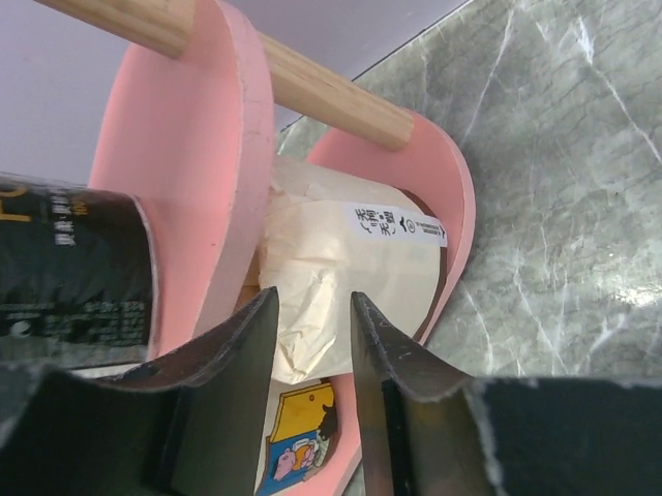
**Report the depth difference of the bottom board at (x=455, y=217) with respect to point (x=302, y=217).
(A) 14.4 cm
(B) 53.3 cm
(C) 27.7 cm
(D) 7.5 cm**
D

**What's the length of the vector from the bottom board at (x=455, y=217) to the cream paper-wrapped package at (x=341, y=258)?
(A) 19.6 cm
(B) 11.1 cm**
B

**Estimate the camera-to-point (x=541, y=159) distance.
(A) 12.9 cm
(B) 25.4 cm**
B

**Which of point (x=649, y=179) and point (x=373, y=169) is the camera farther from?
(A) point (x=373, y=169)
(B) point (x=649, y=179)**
A

